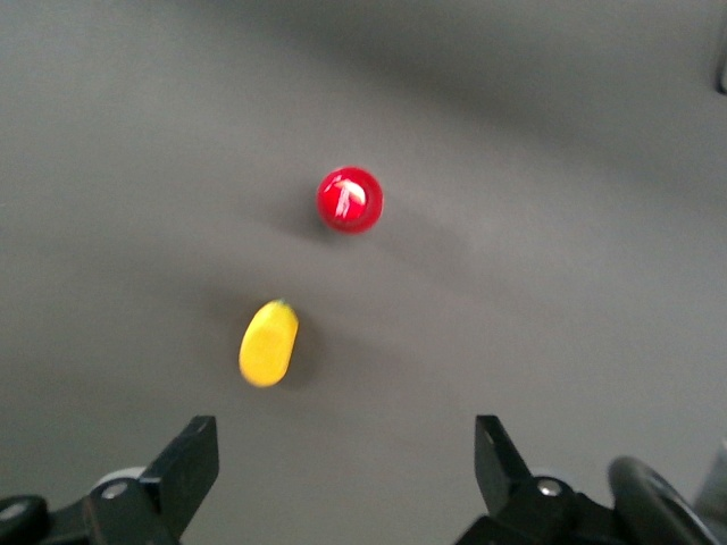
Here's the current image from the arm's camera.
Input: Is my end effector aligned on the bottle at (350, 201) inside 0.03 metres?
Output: No
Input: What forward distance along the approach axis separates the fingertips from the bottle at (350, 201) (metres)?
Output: 0.172
